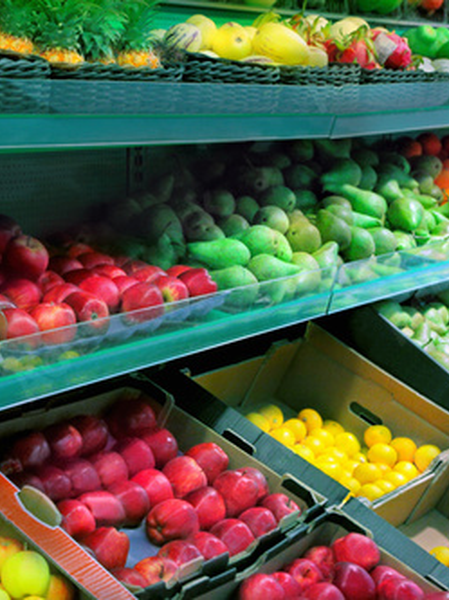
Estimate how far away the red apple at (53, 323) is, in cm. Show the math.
Opposite edges: (32, 317), (76, 317)
Actual size ≈ 8.9 cm
Size in the image = 76 - 32 = 44 px
Focal length ≈ 800 px
Depth = focal length × actual size / size in the image = 800 × 8.9 / 44 = 161.8 cm
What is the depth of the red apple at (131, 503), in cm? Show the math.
Opposite edges: (119, 482), (139, 523)
Actual size ≈ 10.4 cm
Size in the image = √((139 - 119)² + (523 - 482)²) = 46 px
Depth = focal length × actual size / size in the image = 800 × 10.4 / 46 = 180.9 cm
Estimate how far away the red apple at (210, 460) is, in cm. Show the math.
Opposite edges: (196, 444), (219, 475)
Actual size ≈ 9.5 cm
Size in the image = √((219 - 196)² + (475 - 444)²) = 39 px
Depth = focal length × actual size / size in the image = 800 × 9.5 / 39 = 194.9 cm
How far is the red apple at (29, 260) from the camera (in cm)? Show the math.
Opposite edges: (26, 234), (26, 278)
Actual size ≈ 10.0 cm
Size in the image = 278 - 234 = 44 px
Depth = focal length × actual size / size in the image = 800 × 10.0 / 44 = 181.8 cm
